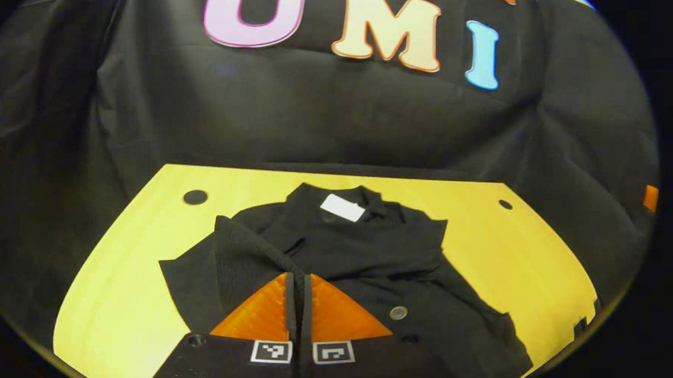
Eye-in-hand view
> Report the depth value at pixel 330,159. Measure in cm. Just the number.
66.8
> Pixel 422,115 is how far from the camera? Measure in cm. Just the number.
63.2
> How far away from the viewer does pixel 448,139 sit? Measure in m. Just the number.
0.683
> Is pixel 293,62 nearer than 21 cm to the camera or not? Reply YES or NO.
NO
